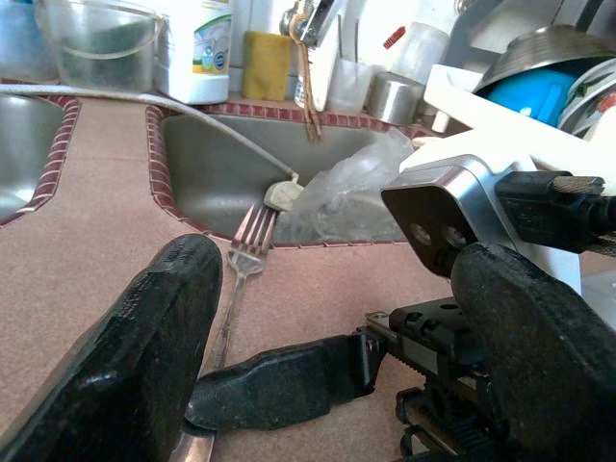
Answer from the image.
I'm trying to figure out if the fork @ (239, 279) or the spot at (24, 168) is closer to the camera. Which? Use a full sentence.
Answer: Between the spot at (24, 168) and the fork @ (239, 279), the nearer to the camera turns out to be the fork @ (239, 279).
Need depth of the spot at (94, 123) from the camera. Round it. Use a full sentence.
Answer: In camera coordinates, the spot at (94, 123) has a depth of 37cm.
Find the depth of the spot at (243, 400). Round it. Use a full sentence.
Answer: From where the picture was taken, the spot at (243, 400) is about 14cm away.
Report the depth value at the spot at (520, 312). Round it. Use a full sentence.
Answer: The z-distance from the camera to the spot at (520, 312) is 7cm.
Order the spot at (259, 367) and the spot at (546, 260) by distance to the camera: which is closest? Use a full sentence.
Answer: Of the spot at (259, 367) and the spot at (546, 260), the lower depth value goes to the spot at (546, 260).
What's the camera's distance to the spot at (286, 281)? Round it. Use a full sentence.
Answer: The distance between the lens and the spot at (286, 281) is 22cm.
